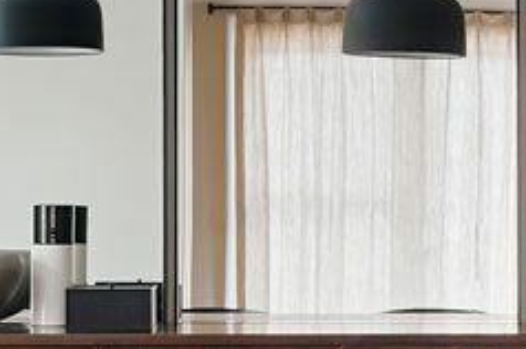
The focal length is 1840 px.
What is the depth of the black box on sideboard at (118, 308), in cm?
445.3
